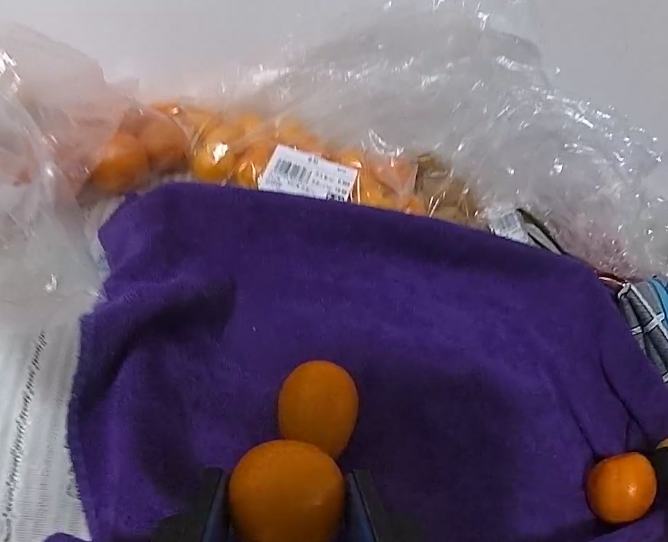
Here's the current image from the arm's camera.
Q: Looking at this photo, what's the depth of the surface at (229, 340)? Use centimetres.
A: 19.2 centimetres
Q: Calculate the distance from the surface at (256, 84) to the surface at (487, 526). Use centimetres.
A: 32.6 centimetres
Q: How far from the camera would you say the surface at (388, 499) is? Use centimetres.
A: 15.8 centimetres
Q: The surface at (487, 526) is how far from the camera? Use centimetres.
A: 16.2 centimetres
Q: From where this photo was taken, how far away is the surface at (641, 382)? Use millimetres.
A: 248 millimetres
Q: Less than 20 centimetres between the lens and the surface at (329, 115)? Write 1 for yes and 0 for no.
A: 0
